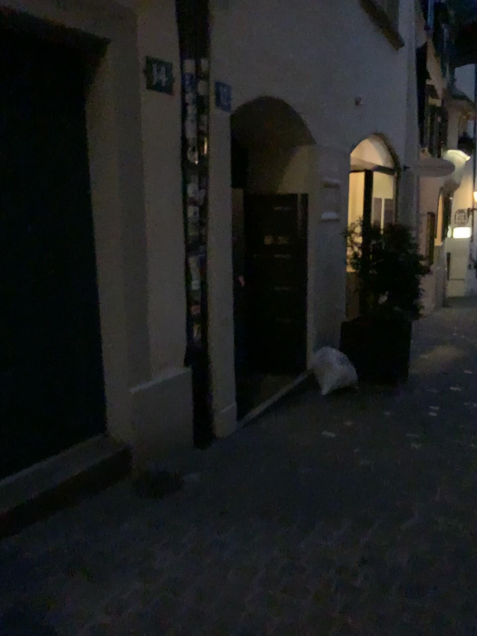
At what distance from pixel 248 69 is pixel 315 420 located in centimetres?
258

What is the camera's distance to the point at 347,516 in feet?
8.44

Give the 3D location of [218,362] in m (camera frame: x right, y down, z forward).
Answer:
(-0.13, 0.34, 3.53)

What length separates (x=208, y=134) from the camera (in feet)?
10.4

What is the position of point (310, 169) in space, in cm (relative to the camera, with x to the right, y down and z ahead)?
(67, -129, 484)

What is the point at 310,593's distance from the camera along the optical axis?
78.7 inches

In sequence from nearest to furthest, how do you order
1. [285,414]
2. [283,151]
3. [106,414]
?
1. [106,414]
2. [285,414]
3. [283,151]

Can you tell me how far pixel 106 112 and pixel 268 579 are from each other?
7.29 feet

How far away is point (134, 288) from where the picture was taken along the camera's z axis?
9.15 feet

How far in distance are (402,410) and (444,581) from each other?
2.45 m

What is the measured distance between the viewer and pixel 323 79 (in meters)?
4.66

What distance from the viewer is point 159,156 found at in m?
2.86

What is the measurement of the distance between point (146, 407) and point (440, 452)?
6.48 feet

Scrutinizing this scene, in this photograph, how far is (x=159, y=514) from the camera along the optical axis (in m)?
2.51

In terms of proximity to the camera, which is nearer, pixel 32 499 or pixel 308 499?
pixel 32 499

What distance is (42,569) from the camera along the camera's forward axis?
2059mm

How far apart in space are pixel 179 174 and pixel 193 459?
1.67 m

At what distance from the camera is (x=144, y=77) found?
2.72m

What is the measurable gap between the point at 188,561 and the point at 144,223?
1634mm

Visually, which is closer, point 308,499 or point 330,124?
point 308,499

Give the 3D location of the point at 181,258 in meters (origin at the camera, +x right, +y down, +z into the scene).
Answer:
(-0.33, -0.31, 3.11)

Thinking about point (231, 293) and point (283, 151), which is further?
point (283, 151)

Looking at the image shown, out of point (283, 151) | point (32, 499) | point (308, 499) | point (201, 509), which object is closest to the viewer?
point (32, 499)
